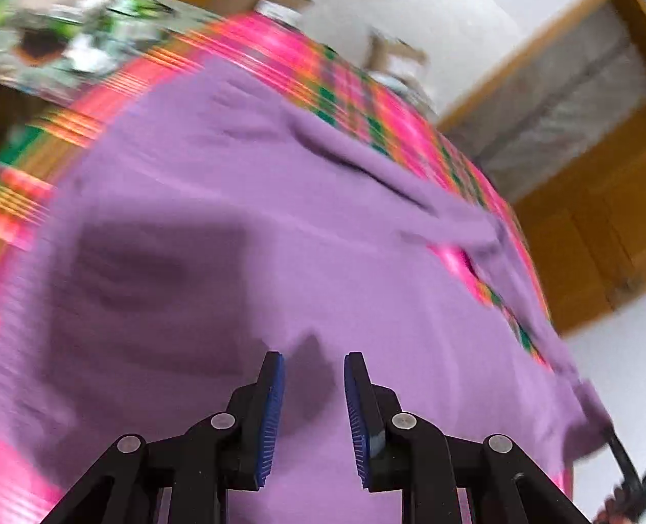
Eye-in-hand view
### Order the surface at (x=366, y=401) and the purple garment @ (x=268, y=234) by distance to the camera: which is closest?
surface at (x=366, y=401)

